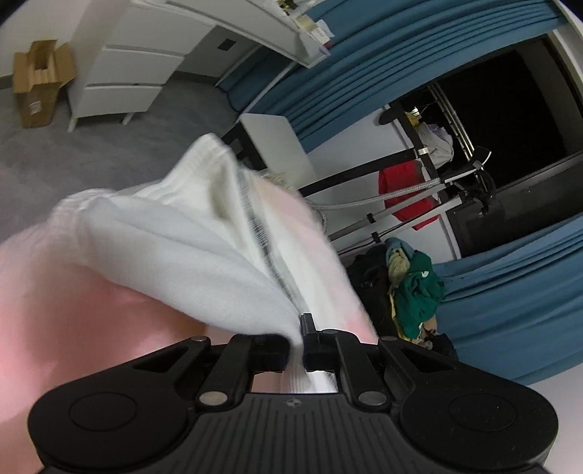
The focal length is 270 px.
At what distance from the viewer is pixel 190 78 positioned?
4.825 ft

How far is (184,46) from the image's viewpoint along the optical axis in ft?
2.434

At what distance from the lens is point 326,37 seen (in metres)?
1.239

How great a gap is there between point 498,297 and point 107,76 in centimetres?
242.3

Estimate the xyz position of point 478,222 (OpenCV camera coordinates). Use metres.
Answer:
(1.276, -0.238, 1.610)

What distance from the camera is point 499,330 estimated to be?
5.126ft

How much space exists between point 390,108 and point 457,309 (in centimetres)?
143.1

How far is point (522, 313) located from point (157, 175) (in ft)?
7.985

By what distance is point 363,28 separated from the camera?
1256 mm

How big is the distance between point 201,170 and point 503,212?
76.97 inches

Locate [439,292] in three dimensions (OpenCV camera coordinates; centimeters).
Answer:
(86.2, 21.8, 149.7)

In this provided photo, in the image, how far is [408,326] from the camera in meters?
1.366

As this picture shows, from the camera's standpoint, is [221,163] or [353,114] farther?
[353,114]

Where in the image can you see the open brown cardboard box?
(35,89)

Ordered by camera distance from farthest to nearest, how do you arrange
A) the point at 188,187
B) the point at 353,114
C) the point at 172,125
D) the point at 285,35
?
the point at 353,114 > the point at 172,125 > the point at 285,35 > the point at 188,187

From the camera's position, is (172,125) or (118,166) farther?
(172,125)

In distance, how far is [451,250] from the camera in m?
1.633

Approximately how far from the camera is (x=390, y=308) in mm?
1377
